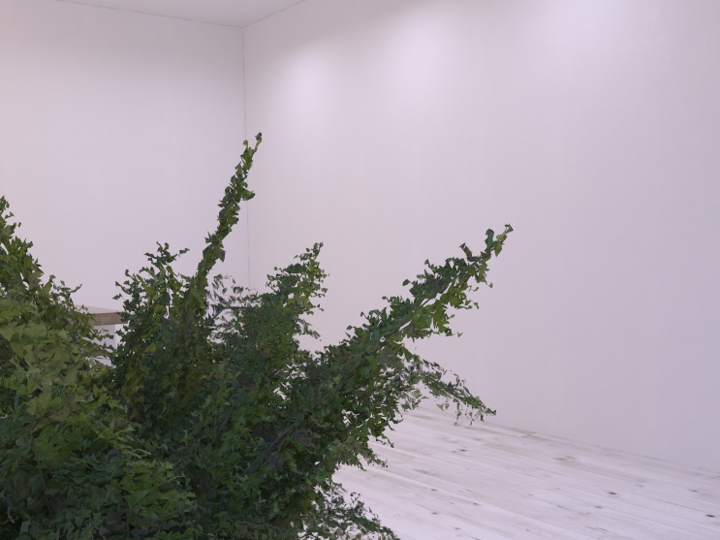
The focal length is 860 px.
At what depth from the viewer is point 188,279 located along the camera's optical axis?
1.76 feet

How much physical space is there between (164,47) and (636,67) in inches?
159

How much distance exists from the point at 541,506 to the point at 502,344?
1629mm

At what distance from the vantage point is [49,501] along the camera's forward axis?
43 cm

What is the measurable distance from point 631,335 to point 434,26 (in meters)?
2.33

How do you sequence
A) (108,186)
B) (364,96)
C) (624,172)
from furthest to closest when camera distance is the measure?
(108,186), (364,96), (624,172)

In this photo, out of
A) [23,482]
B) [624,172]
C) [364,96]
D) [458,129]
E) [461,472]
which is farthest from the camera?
[364,96]

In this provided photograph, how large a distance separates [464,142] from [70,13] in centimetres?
328

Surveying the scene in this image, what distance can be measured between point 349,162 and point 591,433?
2667mm

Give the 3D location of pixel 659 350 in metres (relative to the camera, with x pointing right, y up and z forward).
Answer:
(1.45, -0.39, 4.18)

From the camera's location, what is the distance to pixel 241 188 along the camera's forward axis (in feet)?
1.61

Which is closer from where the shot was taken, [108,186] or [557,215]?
[557,215]

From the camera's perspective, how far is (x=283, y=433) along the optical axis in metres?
0.50

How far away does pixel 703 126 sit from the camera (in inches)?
156

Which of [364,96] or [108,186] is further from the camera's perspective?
[108,186]

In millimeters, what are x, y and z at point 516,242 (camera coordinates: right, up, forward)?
(888, 153, 4914)

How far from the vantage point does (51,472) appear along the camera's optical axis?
404mm

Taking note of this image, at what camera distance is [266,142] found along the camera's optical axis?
23.3 feet

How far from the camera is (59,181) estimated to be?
21.1 feet

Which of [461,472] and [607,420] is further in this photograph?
[607,420]

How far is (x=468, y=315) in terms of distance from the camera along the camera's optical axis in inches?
206

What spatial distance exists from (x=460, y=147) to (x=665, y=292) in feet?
5.36

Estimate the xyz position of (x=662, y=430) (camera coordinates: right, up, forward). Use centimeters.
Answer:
(147, -78, 418)
